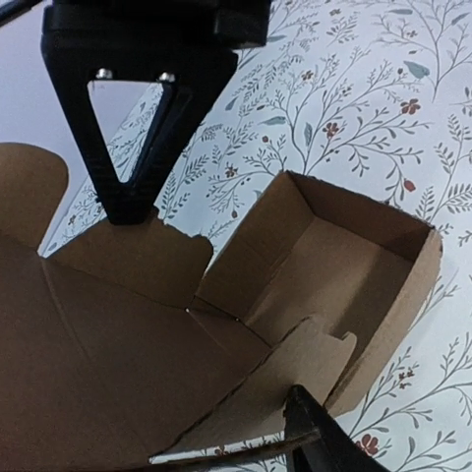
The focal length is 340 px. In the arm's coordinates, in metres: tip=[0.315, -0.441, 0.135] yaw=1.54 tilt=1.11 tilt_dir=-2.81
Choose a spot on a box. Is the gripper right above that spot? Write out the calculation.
Box: pixel (102, 356)
Spot straight below the gripper: (325, 406)
Gap right in the picture ≈ -0.019 m
Gap up in the picture ≈ 0.012 m
Picture right, in the arm's axes = (cos(yaw), sin(yaw)) = (cos(1.54), sin(1.54)) = (0.031, 1.000)
Picture up, in the arm's axes = (-sin(yaw), cos(yaw)) = (-1.000, 0.031)
Move = gap right * picture right + gap up * picture up = -0.019 * (0.031, 1.000) + 0.012 * (-1.000, 0.031) = (-0.013, -0.019) m
Target = tip + move = (0.315, -0.441) + (-0.013, -0.019) = (0.302, -0.460) m
Distance to move = sqrt((-0.013)^2 + (-0.019)^2) = 0.023 m
Lined up (within 0.02 m)? 0.023 >= 0.02, so no
